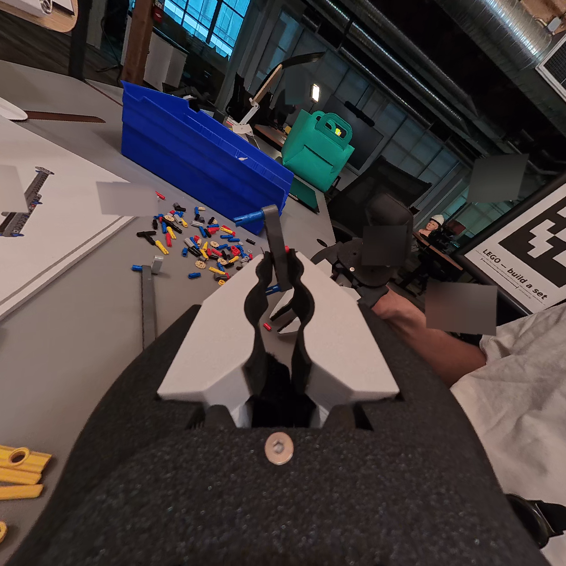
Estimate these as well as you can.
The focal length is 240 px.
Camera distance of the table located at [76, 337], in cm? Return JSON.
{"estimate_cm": 17.0}

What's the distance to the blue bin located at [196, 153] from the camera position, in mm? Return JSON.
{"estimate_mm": 380}

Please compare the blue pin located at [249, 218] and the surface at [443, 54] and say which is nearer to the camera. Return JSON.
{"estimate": "blue pin located at [249, 218]"}

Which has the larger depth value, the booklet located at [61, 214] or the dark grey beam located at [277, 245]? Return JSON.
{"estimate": "booklet"}

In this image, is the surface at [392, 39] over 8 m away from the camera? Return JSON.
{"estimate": false}

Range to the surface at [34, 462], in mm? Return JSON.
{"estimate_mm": 115}

